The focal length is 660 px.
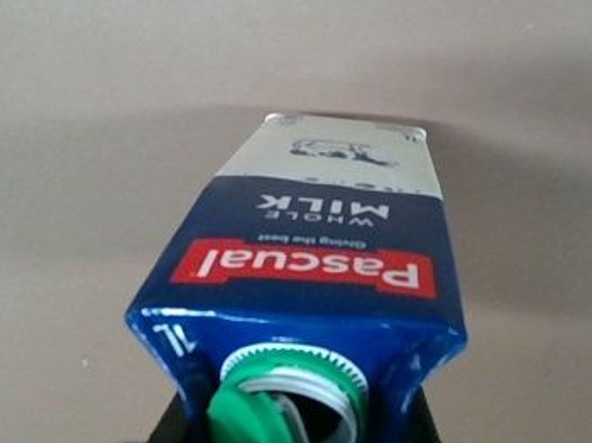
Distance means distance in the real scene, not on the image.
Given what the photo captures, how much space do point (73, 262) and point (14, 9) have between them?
149 mm

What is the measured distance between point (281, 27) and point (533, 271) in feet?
0.65

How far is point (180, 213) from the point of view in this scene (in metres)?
0.39

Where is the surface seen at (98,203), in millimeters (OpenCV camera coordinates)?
(-114, -11, 392)

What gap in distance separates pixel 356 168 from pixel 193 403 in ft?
0.35

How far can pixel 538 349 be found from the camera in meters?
0.39

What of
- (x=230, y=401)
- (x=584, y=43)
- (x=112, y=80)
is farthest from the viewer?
(x=112, y=80)

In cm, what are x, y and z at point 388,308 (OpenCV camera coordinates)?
(1.8, 1.7, 12.9)

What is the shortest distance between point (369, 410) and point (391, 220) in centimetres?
5.6

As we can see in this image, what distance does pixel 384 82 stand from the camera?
13.73 inches

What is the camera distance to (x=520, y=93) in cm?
34.2

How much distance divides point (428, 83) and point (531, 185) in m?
0.08

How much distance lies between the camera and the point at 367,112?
35.5cm

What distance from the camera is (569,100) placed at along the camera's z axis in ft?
1.11

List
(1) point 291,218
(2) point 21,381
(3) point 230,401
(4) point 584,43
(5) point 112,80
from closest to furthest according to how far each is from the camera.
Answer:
1. (3) point 230,401
2. (1) point 291,218
3. (4) point 584,43
4. (5) point 112,80
5. (2) point 21,381

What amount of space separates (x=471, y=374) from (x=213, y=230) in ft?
0.93

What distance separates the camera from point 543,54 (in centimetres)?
33.3

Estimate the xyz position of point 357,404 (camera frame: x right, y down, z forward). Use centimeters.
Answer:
(1.2, 3.6, 12.9)

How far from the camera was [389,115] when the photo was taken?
354 millimetres

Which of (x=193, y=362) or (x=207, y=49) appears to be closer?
(x=193, y=362)

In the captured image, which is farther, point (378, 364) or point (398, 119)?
point (398, 119)

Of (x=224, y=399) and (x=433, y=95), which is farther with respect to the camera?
(x=433, y=95)

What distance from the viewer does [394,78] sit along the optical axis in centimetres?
34.7
